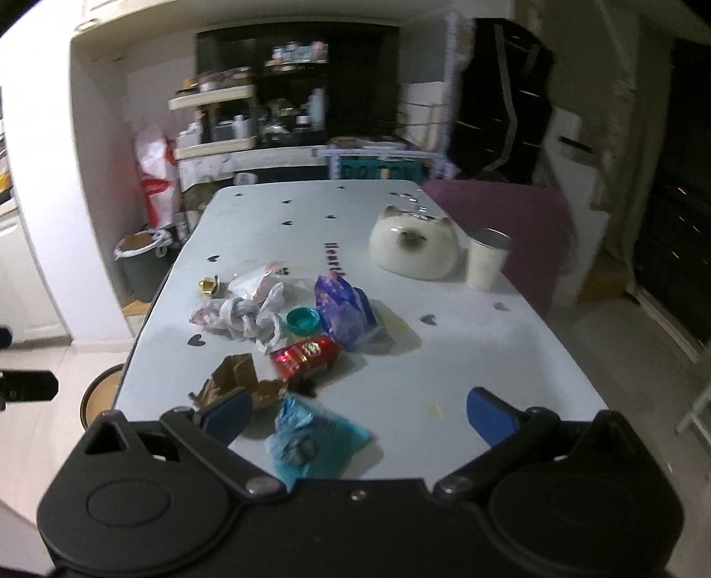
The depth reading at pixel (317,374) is 41.0 centimetres.
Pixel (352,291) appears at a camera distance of 43.9 centimetres.
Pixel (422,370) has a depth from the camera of 43.0 centimetres.
